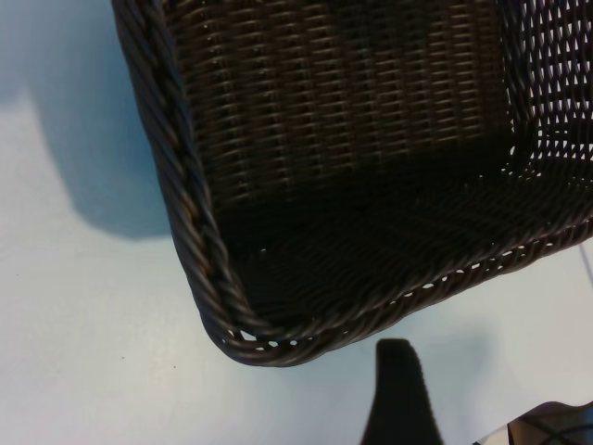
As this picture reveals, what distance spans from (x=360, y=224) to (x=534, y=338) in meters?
0.138

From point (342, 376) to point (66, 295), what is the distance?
10.0 cm

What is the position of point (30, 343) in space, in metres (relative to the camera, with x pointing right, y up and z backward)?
(-0.069, -0.034, -0.122)

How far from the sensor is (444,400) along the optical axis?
0.207 meters

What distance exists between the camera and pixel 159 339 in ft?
0.456

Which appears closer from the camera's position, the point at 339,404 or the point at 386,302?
the point at 386,302

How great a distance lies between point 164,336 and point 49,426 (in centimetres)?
3.6

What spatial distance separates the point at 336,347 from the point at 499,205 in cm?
7.0

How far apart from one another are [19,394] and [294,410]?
0.085 m

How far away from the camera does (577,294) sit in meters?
0.245

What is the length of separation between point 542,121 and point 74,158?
0.149 meters

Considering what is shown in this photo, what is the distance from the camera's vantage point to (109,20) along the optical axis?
12.0cm

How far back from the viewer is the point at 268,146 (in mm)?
141

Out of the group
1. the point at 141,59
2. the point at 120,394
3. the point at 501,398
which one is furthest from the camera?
the point at 501,398

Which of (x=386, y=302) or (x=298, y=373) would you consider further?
(x=298, y=373)

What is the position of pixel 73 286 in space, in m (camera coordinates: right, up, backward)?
(-0.059, -0.020, -0.125)

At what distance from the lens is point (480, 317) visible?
21.0 centimetres

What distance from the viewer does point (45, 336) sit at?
0.405 ft

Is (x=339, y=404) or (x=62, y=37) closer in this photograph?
(x=62, y=37)

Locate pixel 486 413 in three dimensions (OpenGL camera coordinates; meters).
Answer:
(0.085, -0.093, -0.222)

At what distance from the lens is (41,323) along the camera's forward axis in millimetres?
123

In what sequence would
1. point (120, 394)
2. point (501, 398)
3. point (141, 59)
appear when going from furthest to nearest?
point (501, 398), point (120, 394), point (141, 59)

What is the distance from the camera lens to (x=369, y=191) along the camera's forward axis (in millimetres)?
155
